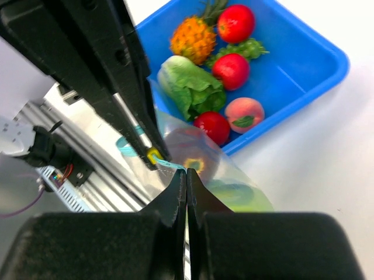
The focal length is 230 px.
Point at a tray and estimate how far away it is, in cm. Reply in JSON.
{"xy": [304, 58], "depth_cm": 43.5}
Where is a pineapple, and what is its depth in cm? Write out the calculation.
Position in the image: (194, 38)
Endpoints: (184, 19), (216, 34)
Size in pixels = √((216 - 184)² + (34 - 19)²) = 35 px
Real size ≈ 8.2 cm
Depth = focal length · real size / size in pixels = 230 · 8.2 / 35 = 53.9 cm
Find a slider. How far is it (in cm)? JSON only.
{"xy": [153, 155], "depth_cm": 16.8}
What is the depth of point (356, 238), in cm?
38.4
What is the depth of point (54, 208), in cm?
60.1
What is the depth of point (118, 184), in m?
0.565
